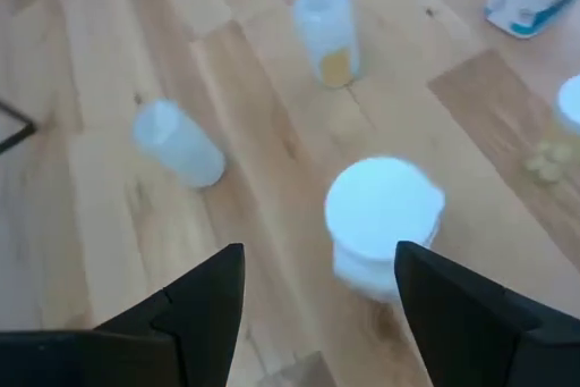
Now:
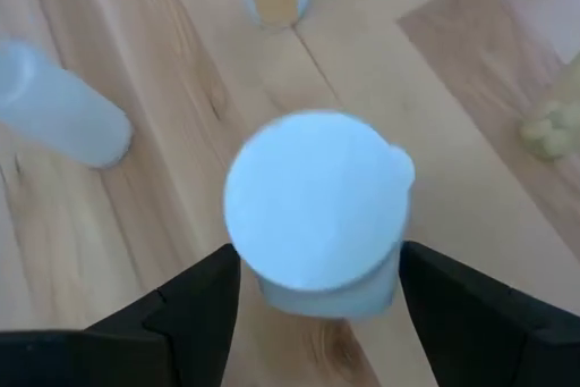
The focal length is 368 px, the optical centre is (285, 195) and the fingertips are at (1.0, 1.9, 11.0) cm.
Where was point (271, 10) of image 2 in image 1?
[332, 75]
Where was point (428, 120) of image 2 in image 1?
[453, 158]
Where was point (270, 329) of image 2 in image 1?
[330, 310]
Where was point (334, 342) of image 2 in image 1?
[380, 320]
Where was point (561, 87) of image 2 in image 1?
[548, 133]
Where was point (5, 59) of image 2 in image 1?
[160, 112]
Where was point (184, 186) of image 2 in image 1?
[264, 204]
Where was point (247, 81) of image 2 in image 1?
[313, 128]
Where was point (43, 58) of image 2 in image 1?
[182, 112]
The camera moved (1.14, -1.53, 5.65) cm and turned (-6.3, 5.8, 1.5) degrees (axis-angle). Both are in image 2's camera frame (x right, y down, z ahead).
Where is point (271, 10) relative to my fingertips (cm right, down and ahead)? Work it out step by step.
Match in image 1: (332, 75)
Lens distortion: small
Without the rotation = (332, 75) rotated by (6.3, -5.8, -1.5) degrees = (292, 29)
Shift in x = 292 - 271 = 21 px
Pixels from centre = 292 - 285 = 7 px
Depth = (focal length * move right - pixels from centre * move ahead) / shift = (368 * 1.14 - 7 * 5.65) / 21 = (419.52 - 39.55) / 21 = 379.97 / 21 = 18.1 cm
Right of the camera = (x - centre x) * depth / focal length = (271 - 285) * 18.1 / 368 = -0.7 cm
Down from the camera = (y - centre y) * depth / focal length = (10 - 195) * 18.1 / 368 = -9.1 cm
Offset = (right, down, depth) - fingertips = (-0.7, -9.1, 18.1) - (1.0, 1.9, 11.0) = (-1.7, -11.0, 7.1) cm
Would closing now pinch that exact spot? no
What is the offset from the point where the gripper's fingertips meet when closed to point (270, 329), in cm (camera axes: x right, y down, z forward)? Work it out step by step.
Match in image 1: (330, 310)
Lens distortion: small
Without the rotation = (330, 310) rotated by (6.3, -5.8, -1.5) degrees = (294, 266)
Shift in y = 266 - 329 = -63 px
Pixels from centre = 266 - 195 = 71 px
Depth = (focal length * move down - pixels from centre * move ahead) / shift = (368 * (-1.53) - 71 * 5.65) / (-63) = (-563.04 - 401.15) / (-63) = -964.19 / (-63) = 15.3 cm
Right of the camera = (x - centre x) * depth / focal length = (270 - 285) * 15.3 / 368 = -0.6 cm
Down from the camera = (y - centre y) * depth / focal length = (329 - 195) * 15.3 / 368 = 5.6 cm
Offset = (right, down, depth) - fingertips = (-0.6, 5.6, 15.3) - (1.0, 1.9, 11.0) = (-1.6, 3.7, 4.3) cm
Would closing now pinch that exact spot? no
